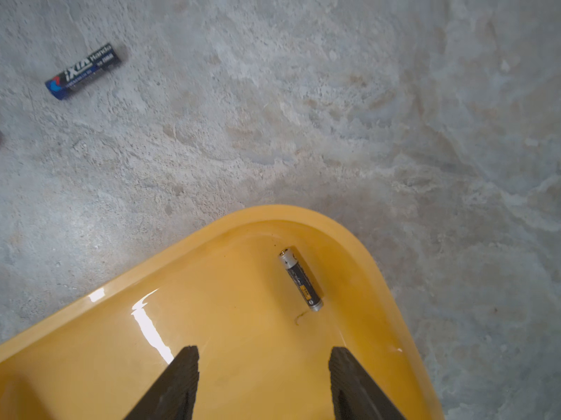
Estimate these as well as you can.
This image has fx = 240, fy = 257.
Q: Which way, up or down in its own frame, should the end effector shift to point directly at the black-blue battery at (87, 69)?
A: Go up.
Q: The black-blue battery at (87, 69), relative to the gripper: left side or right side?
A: Left, as far as I can tell.
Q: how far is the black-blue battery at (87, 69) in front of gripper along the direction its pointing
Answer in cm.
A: Around 10.1 centimetres forward.
